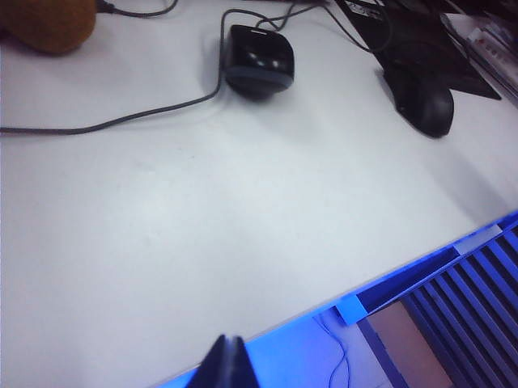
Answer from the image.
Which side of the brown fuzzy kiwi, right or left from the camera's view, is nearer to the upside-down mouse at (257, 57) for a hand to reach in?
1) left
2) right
2
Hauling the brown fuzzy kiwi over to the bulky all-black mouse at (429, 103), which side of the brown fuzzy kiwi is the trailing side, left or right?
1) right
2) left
2
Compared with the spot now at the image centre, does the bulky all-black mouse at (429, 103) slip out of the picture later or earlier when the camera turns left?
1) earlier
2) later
1
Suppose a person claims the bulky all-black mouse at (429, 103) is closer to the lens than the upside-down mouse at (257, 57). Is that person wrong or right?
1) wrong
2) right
1
